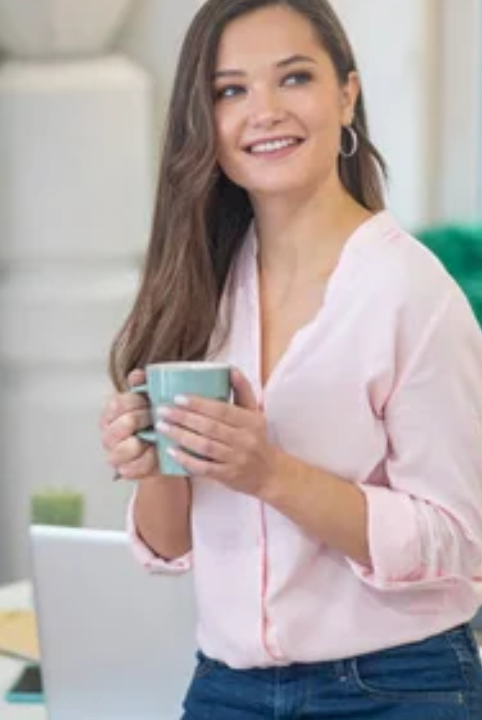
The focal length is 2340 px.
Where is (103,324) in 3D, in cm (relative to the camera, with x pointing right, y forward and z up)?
(-26, 438, 7)

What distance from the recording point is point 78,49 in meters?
4.36

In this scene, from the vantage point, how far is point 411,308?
2250 millimetres

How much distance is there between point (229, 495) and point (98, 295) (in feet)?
6.78

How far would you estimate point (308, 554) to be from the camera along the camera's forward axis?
2261 millimetres

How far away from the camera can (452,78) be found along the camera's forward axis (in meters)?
4.68

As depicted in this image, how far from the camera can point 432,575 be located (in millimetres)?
2197

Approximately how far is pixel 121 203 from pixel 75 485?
1.77ft

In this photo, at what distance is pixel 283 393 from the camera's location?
2283mm

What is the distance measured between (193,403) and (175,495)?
10.9 inches

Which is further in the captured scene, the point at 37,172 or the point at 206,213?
the point at 37,172

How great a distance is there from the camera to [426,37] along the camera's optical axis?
467 centimetres

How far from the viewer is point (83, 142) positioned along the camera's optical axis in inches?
170

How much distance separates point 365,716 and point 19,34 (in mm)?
2407

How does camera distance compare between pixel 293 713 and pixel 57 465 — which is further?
pixel 57 465

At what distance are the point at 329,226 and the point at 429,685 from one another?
1.59 ft

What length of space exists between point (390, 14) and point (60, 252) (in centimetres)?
81

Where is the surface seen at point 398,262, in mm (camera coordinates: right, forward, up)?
(154, 2285, 95)

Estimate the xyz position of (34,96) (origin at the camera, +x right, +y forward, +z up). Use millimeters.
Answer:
(-382, 4337, 489)

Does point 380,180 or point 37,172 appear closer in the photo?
point 380,180

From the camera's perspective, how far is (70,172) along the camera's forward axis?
14.2 ft
